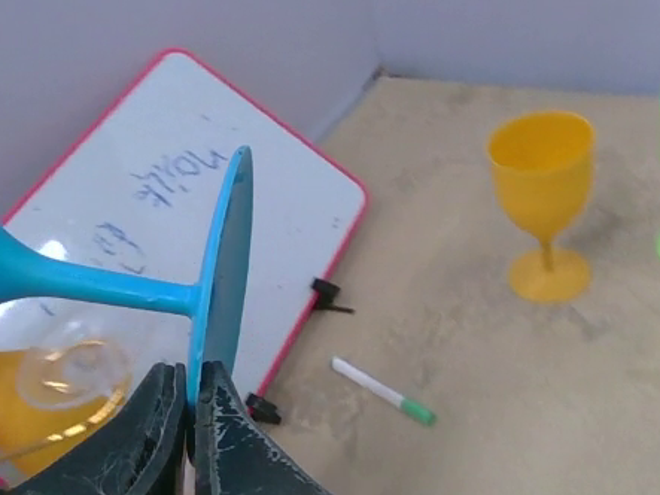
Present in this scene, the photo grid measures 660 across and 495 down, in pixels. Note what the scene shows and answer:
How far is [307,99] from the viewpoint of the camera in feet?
3.162

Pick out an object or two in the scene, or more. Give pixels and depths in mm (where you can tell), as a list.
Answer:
- green-capped marker (382, 391): 617 mm
- orange glass (543, 196)

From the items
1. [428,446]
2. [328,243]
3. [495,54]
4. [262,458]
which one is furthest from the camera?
[495,54]

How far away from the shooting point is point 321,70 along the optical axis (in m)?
0.973

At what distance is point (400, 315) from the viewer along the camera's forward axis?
688 millimetres

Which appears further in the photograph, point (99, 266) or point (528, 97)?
point (528, 97)

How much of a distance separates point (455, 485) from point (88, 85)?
53.7cm

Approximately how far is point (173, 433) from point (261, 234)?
0.600 metres

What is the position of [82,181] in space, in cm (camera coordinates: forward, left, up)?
(61.4, 24.8, 6.7)

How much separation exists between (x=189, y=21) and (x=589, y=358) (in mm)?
562

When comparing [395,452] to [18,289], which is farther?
[395,452]

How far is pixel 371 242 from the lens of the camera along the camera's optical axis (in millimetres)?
781

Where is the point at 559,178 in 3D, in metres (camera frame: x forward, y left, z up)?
(0.544, -0.178, 0.054)

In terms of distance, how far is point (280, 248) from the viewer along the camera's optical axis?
0.697 meters

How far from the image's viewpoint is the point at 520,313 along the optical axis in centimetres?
65.2

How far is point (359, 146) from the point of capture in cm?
92.9

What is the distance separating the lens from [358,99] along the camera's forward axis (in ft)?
3.436

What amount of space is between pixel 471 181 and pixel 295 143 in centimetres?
21.8
